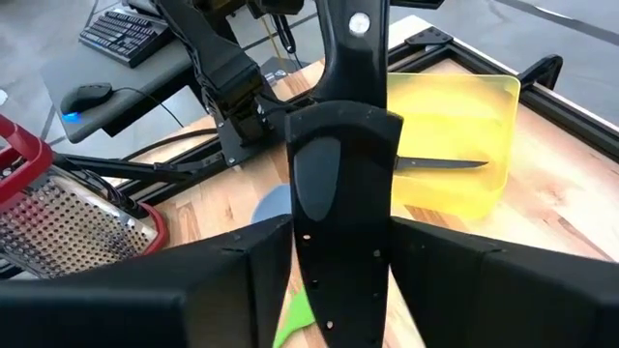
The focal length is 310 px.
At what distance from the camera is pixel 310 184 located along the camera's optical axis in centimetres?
9.8

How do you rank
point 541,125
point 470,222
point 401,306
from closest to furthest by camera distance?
point 401,306 < point 470,222 < point 541,125

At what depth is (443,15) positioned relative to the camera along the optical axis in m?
2.249

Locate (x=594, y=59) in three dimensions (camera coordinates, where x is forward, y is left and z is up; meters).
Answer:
(1.601, -1.464, 0.597)

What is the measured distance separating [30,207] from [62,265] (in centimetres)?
9.0

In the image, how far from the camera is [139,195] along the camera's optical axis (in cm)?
53.2

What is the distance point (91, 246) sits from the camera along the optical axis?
0.401 meters

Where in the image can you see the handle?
(357, 40)

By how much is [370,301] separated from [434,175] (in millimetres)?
345

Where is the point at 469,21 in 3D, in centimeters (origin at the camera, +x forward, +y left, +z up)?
(209.4, -107.7, 103.5)

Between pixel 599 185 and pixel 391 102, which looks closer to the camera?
pixel 599 185

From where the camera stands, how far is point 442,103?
468mm

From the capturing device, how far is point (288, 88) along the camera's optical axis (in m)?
0.632

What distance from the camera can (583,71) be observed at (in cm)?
157.8

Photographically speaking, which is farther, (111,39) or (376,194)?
(111,39)

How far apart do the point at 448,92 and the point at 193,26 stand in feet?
1.201

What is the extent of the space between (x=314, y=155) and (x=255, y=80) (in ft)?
1.303

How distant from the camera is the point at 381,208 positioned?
0.096 meters
